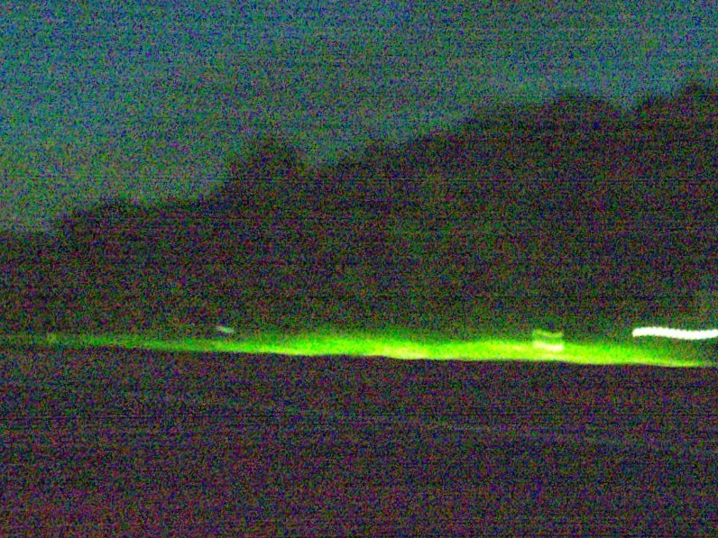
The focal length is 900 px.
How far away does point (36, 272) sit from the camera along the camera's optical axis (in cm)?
8673

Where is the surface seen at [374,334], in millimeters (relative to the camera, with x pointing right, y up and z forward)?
(954, -3560, 50783)

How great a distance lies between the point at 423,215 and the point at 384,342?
7.33 metres

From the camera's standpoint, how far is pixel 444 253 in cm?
4951

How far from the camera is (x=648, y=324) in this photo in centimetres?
3739

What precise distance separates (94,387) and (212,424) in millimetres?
10502

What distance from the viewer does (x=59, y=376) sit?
26.0 meters

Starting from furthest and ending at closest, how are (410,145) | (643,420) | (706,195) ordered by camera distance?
(410,145) > (706,195) > (643,420)

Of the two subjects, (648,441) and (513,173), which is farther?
(513,173)

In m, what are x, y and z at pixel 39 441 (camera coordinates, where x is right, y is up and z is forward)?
(-4.14, -2.23, 12.96)

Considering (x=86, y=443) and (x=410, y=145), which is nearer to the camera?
(x=86, y=443)

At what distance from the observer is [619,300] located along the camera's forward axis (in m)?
39.7

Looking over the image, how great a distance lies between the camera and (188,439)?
12354 mm

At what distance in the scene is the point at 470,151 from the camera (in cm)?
4524

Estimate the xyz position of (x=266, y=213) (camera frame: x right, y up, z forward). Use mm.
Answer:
(-5227, 3178, 55953)

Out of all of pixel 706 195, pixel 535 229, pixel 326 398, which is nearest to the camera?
pixel 326 398

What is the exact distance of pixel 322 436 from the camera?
40.0 ft

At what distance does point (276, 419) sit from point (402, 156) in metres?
38.5

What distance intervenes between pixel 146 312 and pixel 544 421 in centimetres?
6532

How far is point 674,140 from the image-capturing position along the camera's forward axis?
3656 cm

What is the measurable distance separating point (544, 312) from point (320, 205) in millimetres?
15066

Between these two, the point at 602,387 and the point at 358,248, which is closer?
the point at 602,387

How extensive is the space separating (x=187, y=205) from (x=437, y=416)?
58639 mm
